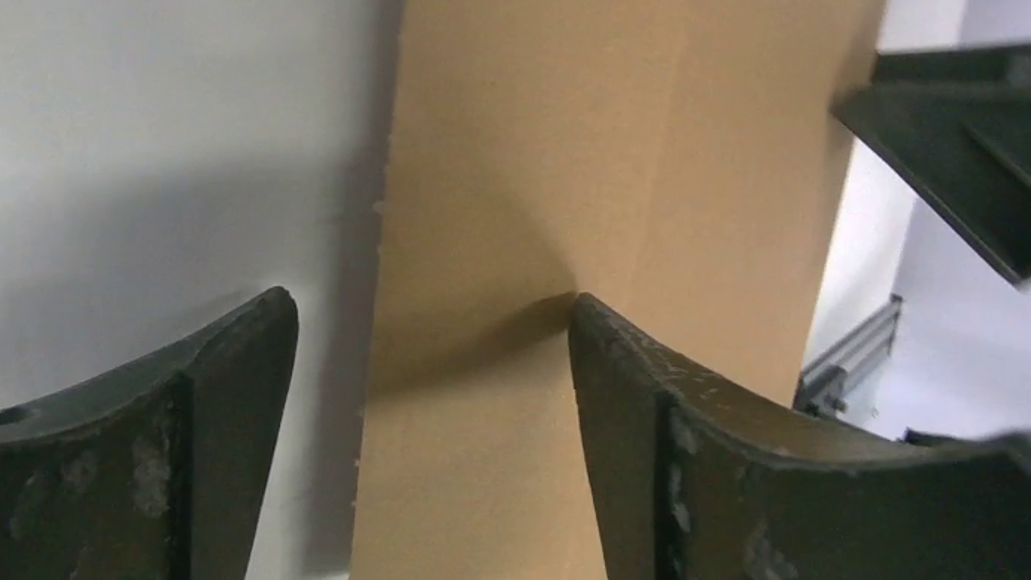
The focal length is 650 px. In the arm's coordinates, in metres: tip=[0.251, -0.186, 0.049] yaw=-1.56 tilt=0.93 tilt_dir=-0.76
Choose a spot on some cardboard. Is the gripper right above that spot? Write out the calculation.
Cardboard: at (644, 9)
Where the gripper would land: (429, 301)
Gap right in the picture ≈ 0.039 m
Gap up in the picture ≈ 0.066 m
Picture right, in the arm's axes = (cos(yaw), sin(yaw)) = (cos(-1.56), sin(-1.56)) = (0.011, -1.000)
Picture up, in the arm's axes = (-sin(yaw), cos(yaw)) = (1.000, 0.011)
Move = gap right × picture right + gap up × picture up = 0.039 × (0.011, -1.000) + 0.066 × (1.000, 0.011) = (0.066, -0.038) m
Target = tip + move = (0.251, -0.186) + (0.066, -0.038) = (0.317, -0.224) m
Distance to move = √(0.066² + (-0.038)²) = 0.076 m
Lined up (within 0.02 m)? 0.076 ≥ 0.02, so no
